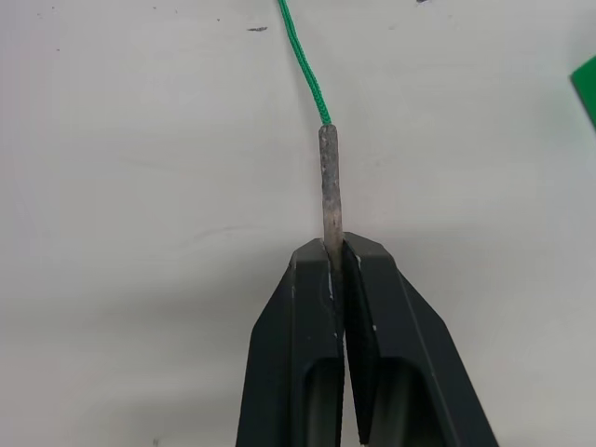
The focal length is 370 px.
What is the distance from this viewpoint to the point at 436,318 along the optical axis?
0.068 meters

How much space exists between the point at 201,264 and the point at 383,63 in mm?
82

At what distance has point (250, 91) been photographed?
0.108 m

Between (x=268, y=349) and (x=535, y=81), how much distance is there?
122 mm

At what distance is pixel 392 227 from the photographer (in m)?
0.104

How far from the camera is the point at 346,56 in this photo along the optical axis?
11.2 cm

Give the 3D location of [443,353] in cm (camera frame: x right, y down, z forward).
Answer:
(2.5, 2.3, 6.2)

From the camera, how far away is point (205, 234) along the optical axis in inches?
4.05

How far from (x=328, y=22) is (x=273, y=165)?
1.99 inches

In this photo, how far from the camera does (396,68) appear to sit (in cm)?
11.3

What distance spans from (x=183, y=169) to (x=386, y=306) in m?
0.069

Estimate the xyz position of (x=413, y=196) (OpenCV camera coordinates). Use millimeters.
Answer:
(34, -7, 106)

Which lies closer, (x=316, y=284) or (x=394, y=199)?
(x=316, y=284)

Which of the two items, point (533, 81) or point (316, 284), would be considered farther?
point (533, 81)

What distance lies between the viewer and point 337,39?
0.373 feet

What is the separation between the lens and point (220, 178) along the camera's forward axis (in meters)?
0.105

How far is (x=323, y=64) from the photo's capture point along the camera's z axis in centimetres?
11.1

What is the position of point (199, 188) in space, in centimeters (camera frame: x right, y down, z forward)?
(-2.8, -0.9, 10.5)

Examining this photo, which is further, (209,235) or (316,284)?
(209,235)

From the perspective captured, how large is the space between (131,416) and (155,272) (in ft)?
0.116

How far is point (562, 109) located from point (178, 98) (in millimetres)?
123
